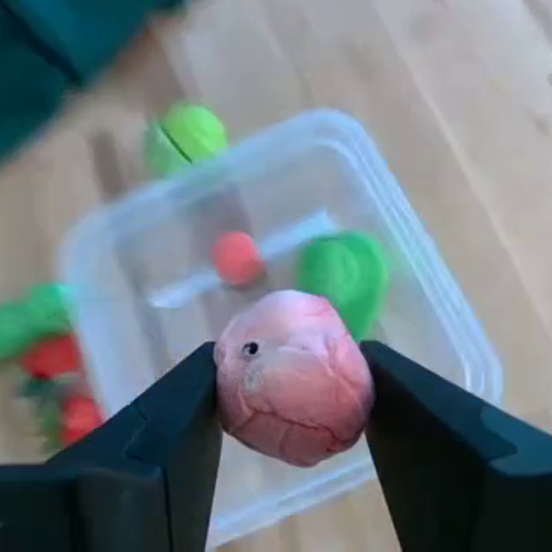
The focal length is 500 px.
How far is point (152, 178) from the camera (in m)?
0.329
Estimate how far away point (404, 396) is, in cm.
8.0
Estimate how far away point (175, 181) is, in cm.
25.5
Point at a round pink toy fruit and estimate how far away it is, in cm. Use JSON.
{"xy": [293, 394], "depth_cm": 8.8}
